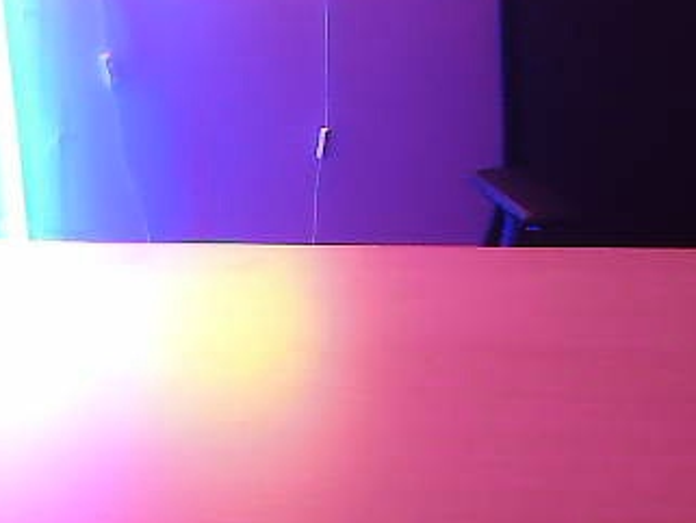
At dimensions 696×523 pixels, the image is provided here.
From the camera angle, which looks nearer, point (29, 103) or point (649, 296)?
point (649, 296)

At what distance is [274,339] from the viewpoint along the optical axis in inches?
24.13

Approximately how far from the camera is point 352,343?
0.612 metres

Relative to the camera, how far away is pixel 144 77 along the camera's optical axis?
1890 mm

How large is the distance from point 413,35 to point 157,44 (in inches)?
19.09

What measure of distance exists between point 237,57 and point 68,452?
1.475m

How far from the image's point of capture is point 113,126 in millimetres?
1929

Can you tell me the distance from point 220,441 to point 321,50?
4.796 ft

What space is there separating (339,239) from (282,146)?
0.733ft

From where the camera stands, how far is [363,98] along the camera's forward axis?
190.5 cm

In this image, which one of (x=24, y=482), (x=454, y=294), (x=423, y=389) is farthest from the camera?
(x=454, y=294)

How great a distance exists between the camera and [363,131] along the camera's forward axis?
1.926 m

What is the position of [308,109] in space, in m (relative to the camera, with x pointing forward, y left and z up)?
(1.907, 0.076, 0.293)

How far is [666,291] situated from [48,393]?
1.402ft

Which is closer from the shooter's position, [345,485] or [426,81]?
[345,485]

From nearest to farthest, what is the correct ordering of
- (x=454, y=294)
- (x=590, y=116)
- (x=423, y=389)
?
1. (x=423, y=389)
2. (x=454, y=294)
3. (x=590, y=116)

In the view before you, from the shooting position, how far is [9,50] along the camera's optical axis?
1.883 m

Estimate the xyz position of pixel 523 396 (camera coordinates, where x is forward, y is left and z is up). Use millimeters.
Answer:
(552, -97, -75)

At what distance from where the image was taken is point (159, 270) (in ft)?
2.379

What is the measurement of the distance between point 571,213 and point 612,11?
1.193 feet

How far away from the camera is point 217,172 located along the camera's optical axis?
194.5cm

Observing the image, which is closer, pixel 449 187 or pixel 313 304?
pixel 313 304

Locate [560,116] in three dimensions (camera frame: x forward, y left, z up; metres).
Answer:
(1.632, -0.345, 0.236)
